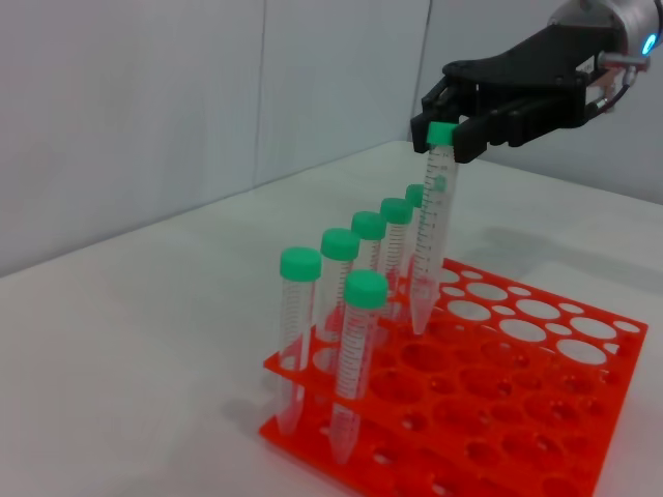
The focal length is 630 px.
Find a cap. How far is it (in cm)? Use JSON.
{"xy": [300, 261], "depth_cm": 31.2}
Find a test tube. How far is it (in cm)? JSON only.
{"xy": [367, 285], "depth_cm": 29.7}
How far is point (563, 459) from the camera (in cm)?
30.5
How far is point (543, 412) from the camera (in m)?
0.34
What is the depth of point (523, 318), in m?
0.42
